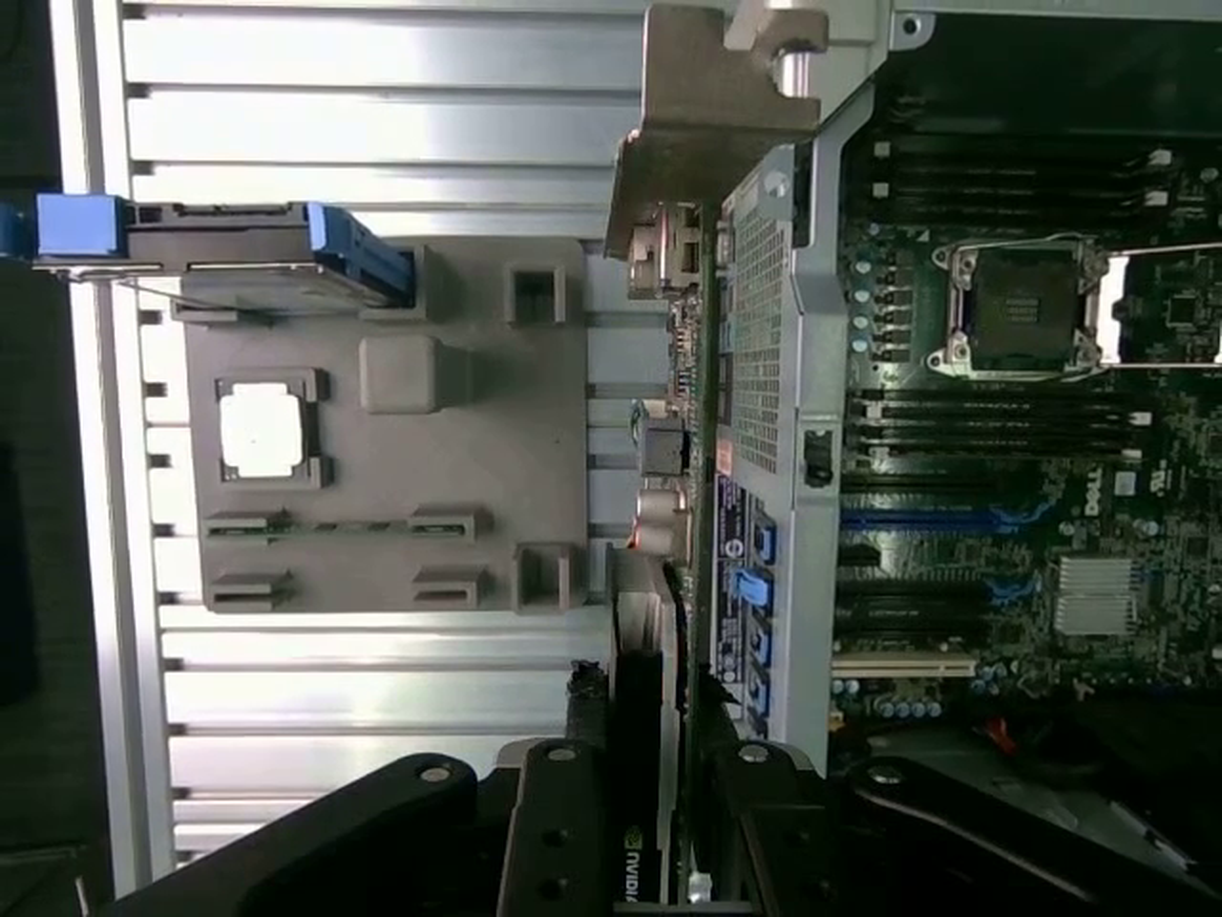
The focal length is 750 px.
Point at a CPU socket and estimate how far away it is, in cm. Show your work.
Pixel: (1024, 297)
Endpoints: (948, 309), (1096, 309)
Apparent size = 1096 − 948 = 148 px
Real size ≈ 8.1 cm
Distance from the camera = focal length × real size ÷ apparent size = 750 × 8.1 ÷ 148 = 41.0 cm
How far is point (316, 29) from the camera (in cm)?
39.9
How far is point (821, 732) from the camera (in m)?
0.27
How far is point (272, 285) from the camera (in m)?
0.29
